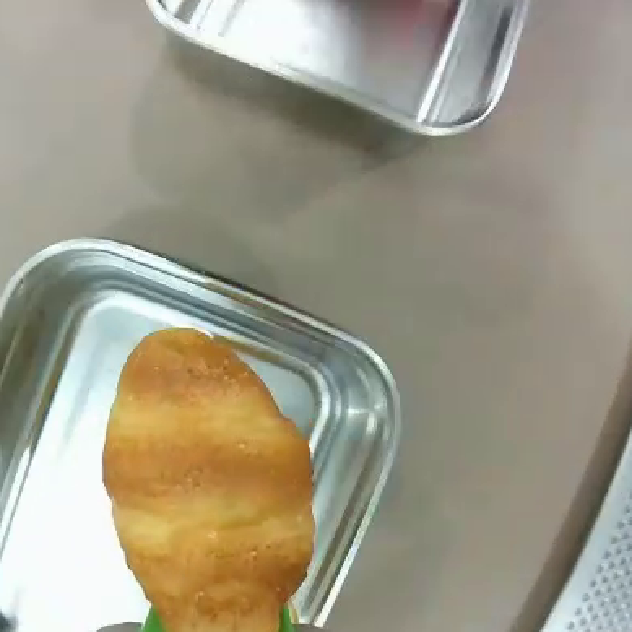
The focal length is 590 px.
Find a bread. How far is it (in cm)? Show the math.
Position in the image: (207, 465)
Endpoints: (126, 552), (311, 504)
Span in the image = √((311 − 126)² + (552 − 504)²) = 191 px
Actual span ≈ 3.7 cm
Distance from the camera = focal length × actual span / span in the image = 590 × 3.7 / 191 = 11.4 cm
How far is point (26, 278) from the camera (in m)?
0.165
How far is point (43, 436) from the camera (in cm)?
22.2
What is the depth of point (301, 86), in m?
0.212
